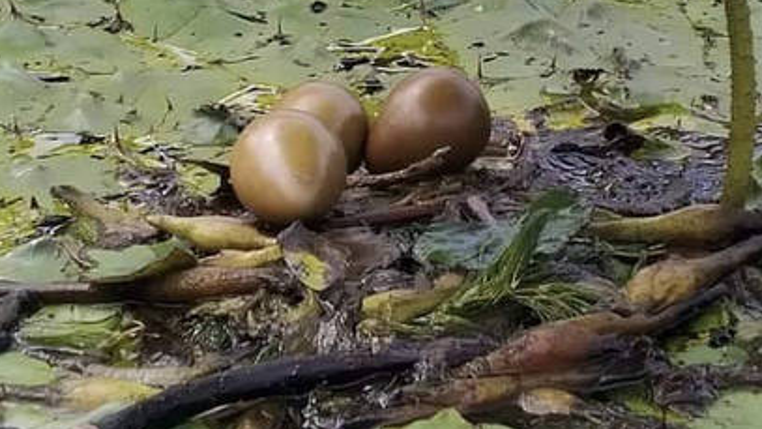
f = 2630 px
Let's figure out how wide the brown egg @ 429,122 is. 0.028 m.
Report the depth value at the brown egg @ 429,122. 0.721 m.
